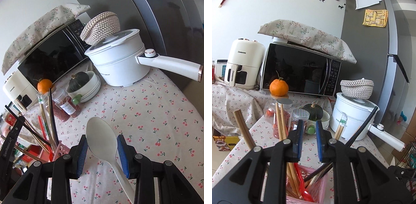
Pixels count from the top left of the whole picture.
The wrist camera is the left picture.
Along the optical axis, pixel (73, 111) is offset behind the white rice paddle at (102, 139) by 28.1cm.
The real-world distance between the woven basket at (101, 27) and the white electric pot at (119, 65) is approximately 15.0cm.
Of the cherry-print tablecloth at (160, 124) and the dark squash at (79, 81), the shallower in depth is the cherry-print tablecloth.
